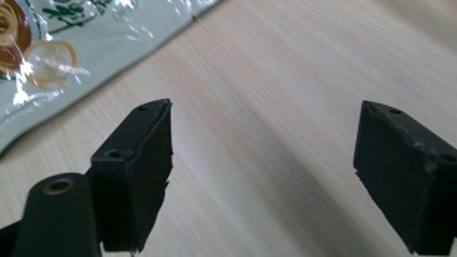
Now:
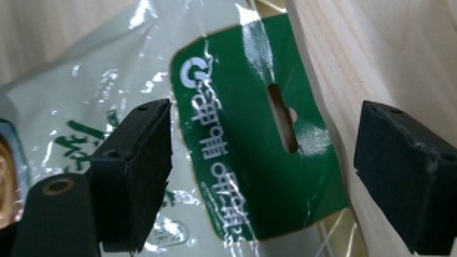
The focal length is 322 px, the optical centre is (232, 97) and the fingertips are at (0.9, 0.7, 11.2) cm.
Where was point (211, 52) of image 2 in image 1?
out of view
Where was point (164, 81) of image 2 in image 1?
out of view
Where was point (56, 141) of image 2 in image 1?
out of view
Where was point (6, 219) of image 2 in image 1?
[14, 30]
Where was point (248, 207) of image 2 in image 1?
out of view
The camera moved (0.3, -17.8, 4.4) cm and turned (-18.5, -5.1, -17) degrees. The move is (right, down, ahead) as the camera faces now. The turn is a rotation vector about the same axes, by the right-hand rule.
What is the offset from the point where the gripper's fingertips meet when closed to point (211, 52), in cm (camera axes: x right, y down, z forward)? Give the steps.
Same point in image 1: out of view, so can't triangulate
Depth ≈ 11.7 cm
Right of the camera = (x - centre x) × depth / focal length = (211 - 232) × 11.7 / 322 = -0.8 cm
Down from the camera = (y - centre y) × depth / focal length = (52 - 97) × 11.7 / 322 = -1.6 cm
From the fingertips = (right, down, depth) - fingertips = (-0.8, -1.6, 11.7) - (0.9, 0.7, 11.2) = (-1.7, -2.3, 0.5) cm
Would the fingertips close on that exact spot? no
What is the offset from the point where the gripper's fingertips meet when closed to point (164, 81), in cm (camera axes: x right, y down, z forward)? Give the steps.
Same point in image 1: out of view, so can't triangulate
Depth ≈ 12.3 cm
Right of the camera = (x - centre x) × depth / focal length = (164 - 232) × 12.3 / 322 = -2.6 cm
Down from the camera = (y - centre y) × depth / focal length = (81 - 97) × 12.3 / 322 = -0.6 cm
From the fingertips = (right, down, depth) - fingertips = (-2.6, -0.6, 12.3) - (0.9, 0.7, 11.2) = (-3.5, -1.3, 1.1) cm
Would the fingertips close on that exact spot? maybe
